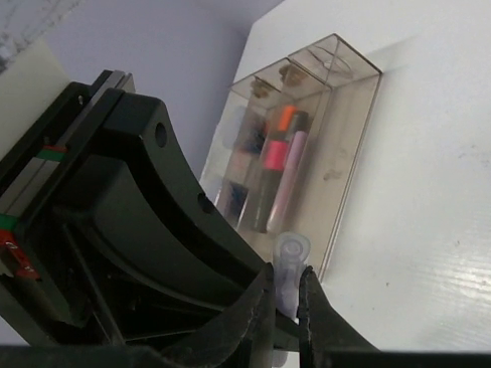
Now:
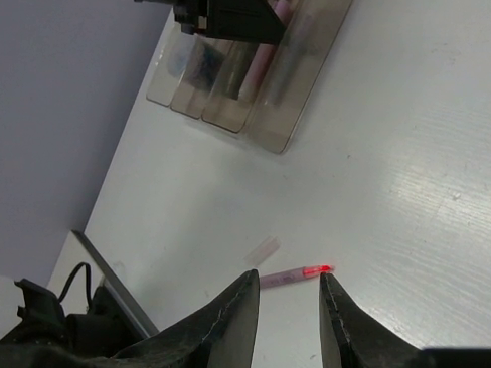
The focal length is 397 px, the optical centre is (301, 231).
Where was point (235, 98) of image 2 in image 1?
[264, 231]
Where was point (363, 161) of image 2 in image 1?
[405, 288]
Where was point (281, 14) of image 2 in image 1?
[299, 146]
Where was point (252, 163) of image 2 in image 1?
hidden
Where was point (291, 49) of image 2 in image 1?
[314, 176]
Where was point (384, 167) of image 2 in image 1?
[431, 293]
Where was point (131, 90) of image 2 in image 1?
hidden
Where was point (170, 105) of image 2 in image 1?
hidden
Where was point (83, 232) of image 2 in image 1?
out of view
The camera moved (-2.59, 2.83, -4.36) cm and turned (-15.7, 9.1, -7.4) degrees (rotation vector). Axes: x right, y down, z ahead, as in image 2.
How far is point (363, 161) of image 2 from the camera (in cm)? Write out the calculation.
Same point in image 1: (405, 288)
Lens distortion: small
Without the rotation = (405, 288) rotated by (15.7, -9.1, 7.4) degrees = (338, 187)
Parallax in y = 187 − 161 = 26 px
Pixels from centre = 187 − 231 = -44 px
Depth = (focal length × move down − pixels from centre × move ahead) ÷ parallax = (397 × 2.83 − (-44) × (-4.36)) ÷ 26 = (1123.51 − 191.84) ÷ 26 = 931.67 ÷ 26 = 35.8 cm
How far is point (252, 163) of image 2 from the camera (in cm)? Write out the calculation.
Same point in image 1: hidden, so can't triangulate
Depth by eye ≈ 44.7 cm
